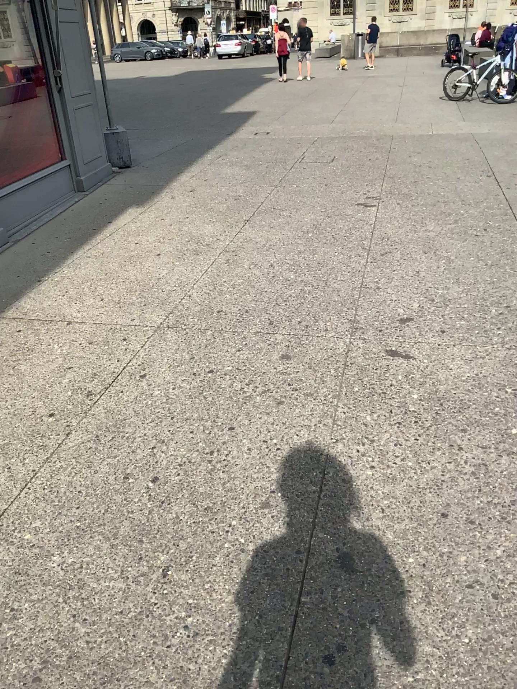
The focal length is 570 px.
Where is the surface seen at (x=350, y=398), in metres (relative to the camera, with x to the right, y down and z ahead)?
(0.42, 0.28, 2.62)

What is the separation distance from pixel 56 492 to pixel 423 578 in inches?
53.2

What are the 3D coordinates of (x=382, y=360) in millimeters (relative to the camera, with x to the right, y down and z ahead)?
(630, 119, 2883)

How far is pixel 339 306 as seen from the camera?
3.48 meters

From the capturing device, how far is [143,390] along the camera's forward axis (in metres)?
2.78

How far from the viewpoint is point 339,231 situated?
15.4 ft

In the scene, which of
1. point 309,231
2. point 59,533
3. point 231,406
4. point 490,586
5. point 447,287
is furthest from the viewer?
point 309,231

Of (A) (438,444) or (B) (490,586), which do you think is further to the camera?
(A) (438,444)

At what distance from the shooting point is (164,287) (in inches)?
154

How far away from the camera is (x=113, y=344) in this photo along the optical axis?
3229 mm

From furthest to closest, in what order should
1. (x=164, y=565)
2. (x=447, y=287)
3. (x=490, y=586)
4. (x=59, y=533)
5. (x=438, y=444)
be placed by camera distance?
(x=447, y=287) → (x=438, y=444) → (x=59, y=533) → (x=164, y=565) → (x=490, y=586)

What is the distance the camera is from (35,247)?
15.9 ft

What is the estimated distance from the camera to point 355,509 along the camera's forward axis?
6.63ft

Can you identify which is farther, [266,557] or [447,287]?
[447,287]

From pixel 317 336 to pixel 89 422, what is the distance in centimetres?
130

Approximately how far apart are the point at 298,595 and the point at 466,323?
199 centimetres

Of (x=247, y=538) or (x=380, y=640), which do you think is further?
(x=247, y=538)

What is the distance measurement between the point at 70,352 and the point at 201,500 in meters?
1.46

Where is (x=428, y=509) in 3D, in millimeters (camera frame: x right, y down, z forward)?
(593, 597, 1989)

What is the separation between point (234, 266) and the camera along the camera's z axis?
13.8ft

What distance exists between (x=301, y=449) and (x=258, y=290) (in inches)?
65.1

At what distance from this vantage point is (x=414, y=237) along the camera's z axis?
448 centimetres

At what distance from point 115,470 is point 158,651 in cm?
81
